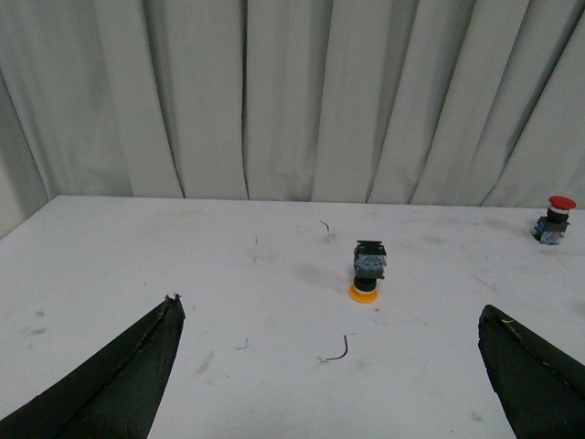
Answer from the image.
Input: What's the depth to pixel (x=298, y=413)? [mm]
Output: 340
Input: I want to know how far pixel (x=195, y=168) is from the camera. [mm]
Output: 654
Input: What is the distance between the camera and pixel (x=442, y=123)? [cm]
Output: 59.6
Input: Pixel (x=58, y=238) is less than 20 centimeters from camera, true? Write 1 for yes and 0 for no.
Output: 0
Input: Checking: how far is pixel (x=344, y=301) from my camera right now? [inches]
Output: 18.7
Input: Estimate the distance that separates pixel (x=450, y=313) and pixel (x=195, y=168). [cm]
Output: 47.3
